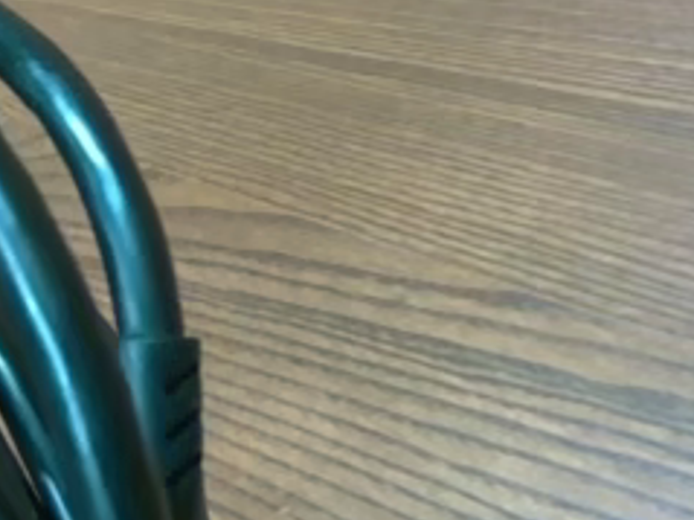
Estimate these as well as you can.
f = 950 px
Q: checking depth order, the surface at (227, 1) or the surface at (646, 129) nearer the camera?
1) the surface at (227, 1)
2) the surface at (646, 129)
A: 2) the surface at (646, 129)
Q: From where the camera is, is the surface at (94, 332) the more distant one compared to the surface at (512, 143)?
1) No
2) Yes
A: 1) No
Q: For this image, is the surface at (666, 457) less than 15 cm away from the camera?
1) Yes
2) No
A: 2) No
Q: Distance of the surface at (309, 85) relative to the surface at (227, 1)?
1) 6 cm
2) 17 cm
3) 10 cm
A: 3) 10 cm
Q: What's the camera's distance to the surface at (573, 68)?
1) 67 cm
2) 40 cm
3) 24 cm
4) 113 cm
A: 2) 40 cm
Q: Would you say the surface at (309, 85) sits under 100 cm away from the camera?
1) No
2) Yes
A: 2) Yes
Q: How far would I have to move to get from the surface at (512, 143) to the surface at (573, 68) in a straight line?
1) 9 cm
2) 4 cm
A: 2) 4 cm
